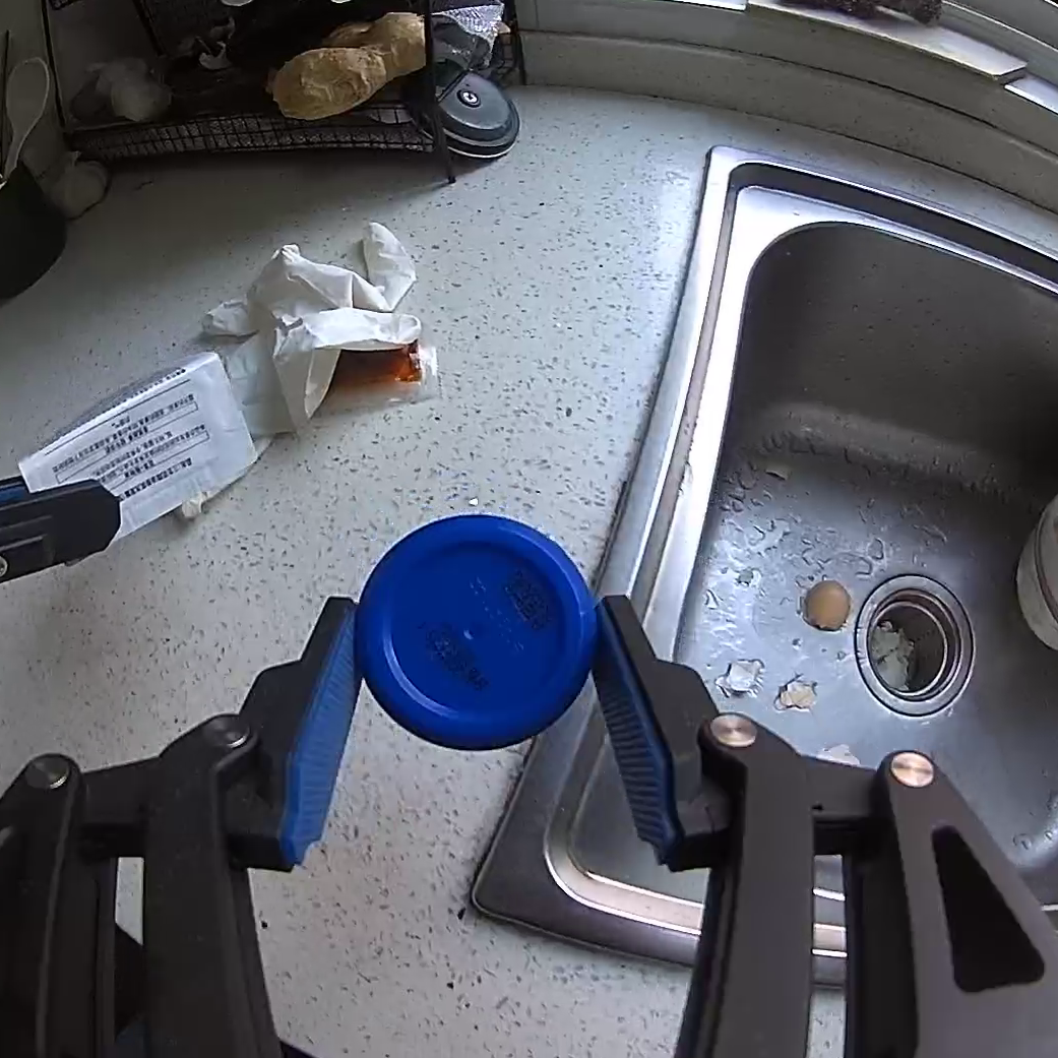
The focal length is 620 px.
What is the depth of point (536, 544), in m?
0.106
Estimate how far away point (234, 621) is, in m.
0.224
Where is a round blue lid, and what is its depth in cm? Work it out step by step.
Position in the image: (477, 611)
Edges: (357, 631), (595, 631)
Size in the image = 595 - 357 = 238 px
True size: about 4.0 cm
Depth = focal length * true size / size in the image = 620 * 4.0 / 238 = 10.4 cm
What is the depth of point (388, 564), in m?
0.107
